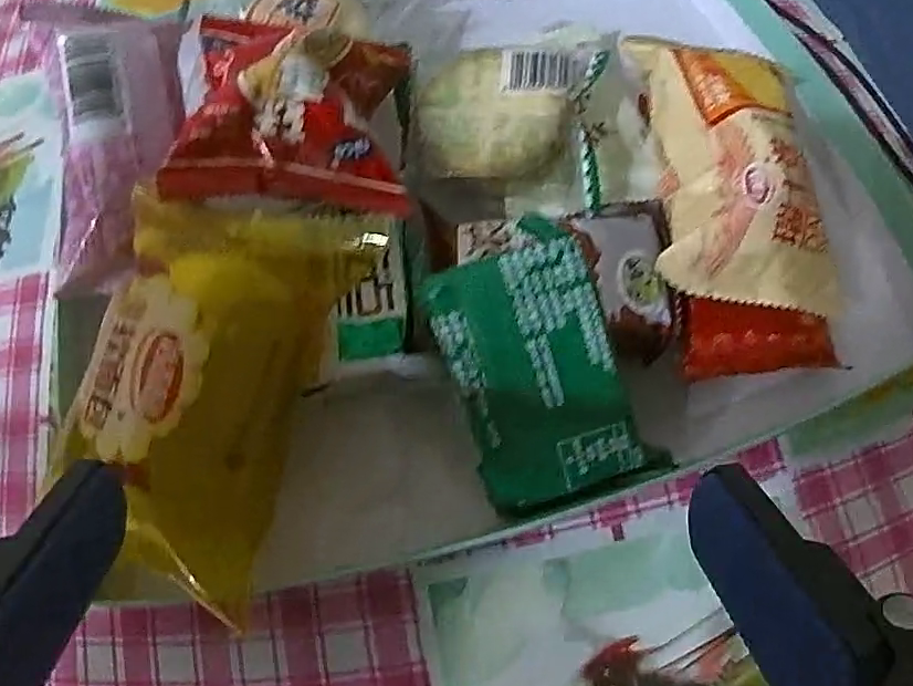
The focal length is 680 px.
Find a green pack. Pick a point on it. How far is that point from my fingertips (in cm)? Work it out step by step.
Where the fingertips would meet: at (406, 451), depth ≈ 12.9 cm
Green pack: at (534, 360), depth ≈ 16.6 cm
Ahead = object depth - fingertip depth = 16.6 - 12.9 = 3.7 cm
Right of the fingertips ≈ 3.2 cm
Down from the fingertips ≈ -1.3 cm
Straight-line distance = sqrt(ahead^2 + right^2 + down^2) = sqrt(3.7^2 + 3.2^2 + (-1.3)^2) = 5.1 cm
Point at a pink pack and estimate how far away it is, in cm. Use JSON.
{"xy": [108, 149], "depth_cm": 19.4}
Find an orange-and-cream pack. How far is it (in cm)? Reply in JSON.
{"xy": [744, 194], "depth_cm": 18.7}
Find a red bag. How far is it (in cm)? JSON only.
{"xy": [285, 127], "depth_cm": 19.2}
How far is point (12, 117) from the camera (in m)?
0.30
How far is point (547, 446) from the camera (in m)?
0.17
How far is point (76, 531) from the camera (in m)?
0.09
